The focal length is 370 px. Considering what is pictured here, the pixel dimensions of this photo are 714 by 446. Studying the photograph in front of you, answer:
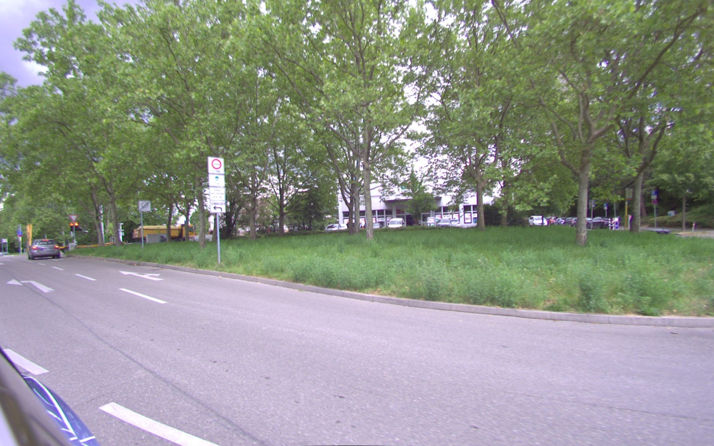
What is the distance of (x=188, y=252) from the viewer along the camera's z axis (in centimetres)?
1659

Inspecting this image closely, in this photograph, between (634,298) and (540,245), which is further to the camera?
(540,245)

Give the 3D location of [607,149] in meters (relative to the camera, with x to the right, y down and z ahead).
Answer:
(8.81, -2.41, 12.78)

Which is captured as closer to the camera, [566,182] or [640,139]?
[640,139]

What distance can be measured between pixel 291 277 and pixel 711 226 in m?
42.1

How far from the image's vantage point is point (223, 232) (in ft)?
168

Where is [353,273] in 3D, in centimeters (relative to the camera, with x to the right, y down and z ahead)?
(5, 110, 805)

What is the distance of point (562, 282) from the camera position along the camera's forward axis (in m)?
7.00

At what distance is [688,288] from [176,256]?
1606 centimetres

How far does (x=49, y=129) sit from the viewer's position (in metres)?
22.0

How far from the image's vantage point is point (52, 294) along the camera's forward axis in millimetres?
9012

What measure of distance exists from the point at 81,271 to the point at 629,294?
18157 mm

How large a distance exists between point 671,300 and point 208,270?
12.2 meters

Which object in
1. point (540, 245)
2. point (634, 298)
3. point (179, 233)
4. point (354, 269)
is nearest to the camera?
point (634, 298)

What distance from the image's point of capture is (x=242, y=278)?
10.8 metres

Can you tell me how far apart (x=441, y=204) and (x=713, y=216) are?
30976 mm

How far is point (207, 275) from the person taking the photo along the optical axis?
12.6 m

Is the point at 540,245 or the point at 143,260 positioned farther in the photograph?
the point at 143,260

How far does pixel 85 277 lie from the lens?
503 inches

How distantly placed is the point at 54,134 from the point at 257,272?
71.2ft

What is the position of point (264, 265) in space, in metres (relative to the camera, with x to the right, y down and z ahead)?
(-2.82, 1.39, 11.97)

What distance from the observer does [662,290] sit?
572cm

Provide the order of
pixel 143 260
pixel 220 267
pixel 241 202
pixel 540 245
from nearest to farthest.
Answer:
pixel 220 267 → pixel 540 245 → pixel 143 260 → pixel 241 202
